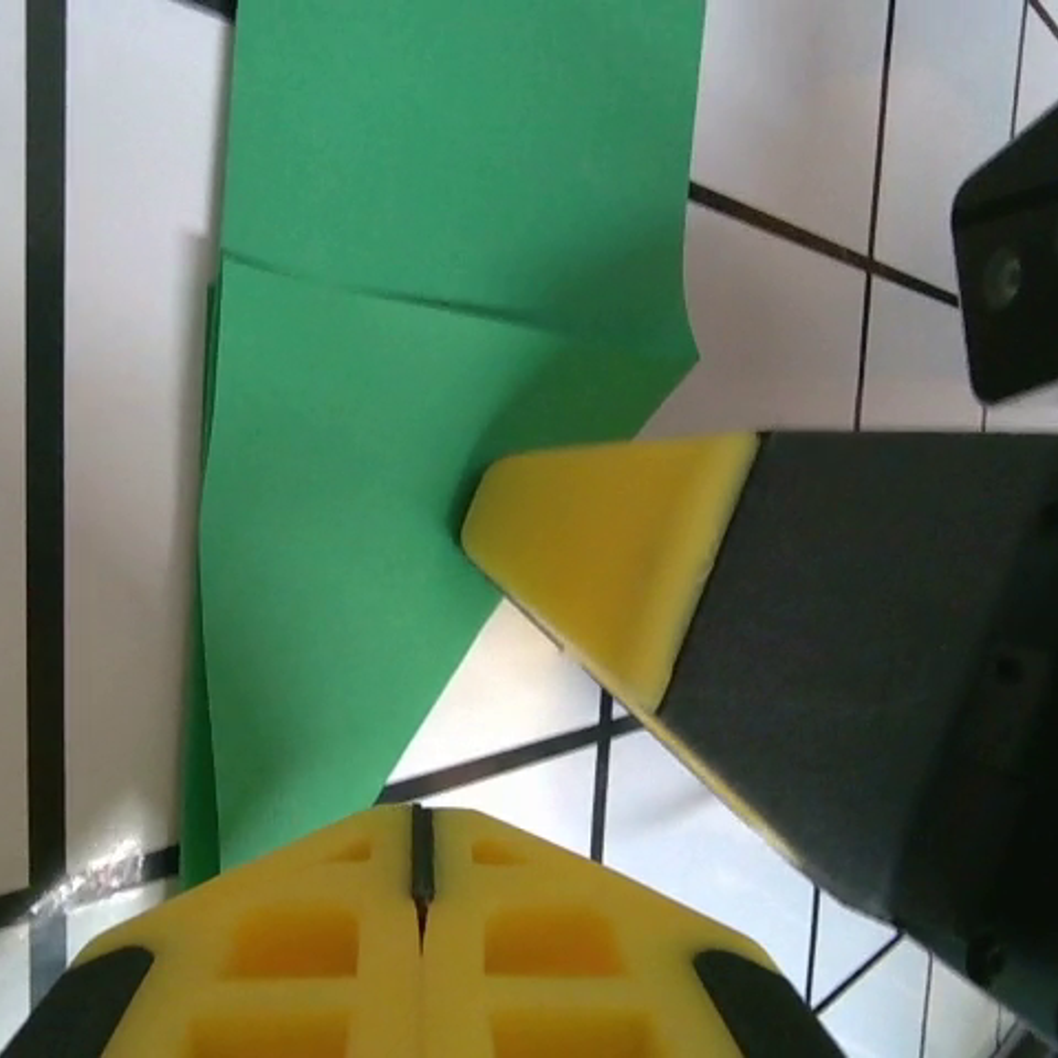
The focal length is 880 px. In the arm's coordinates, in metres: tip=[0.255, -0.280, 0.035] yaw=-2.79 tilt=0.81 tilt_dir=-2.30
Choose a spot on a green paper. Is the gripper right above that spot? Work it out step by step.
Green paper: pixel (362, 408)
Spot straight below the gripper: (284, 782)
Offset right in the image ≈ 0.013 m
Offset up in the image ≈ 0.049 m
Image right, in the arm's axes = (cos(yaw), sin(yaw)) = (cos(-2.79), sin(-2.79)) = (-0.939, -0.344)
Image up, in the arm's axes = (-sin(yaw), cos(yaw)) = (0.344, -0.939)
Move = offset right × image right + offset up × image up = 0.013 × (-0.939, -0.344) + 0.049 × (0.344, -0.939) = (0.005, -0.050) m
Target = tip + move = (0.255, -0.280) + (0.005, -0.050) = (0.260, -0.330) m
Distance to move = √(0.005² + (-0.050)²) = 0.050 m
Lined up (within 0.02 m)? 0.050 ≥ 0.02, so no
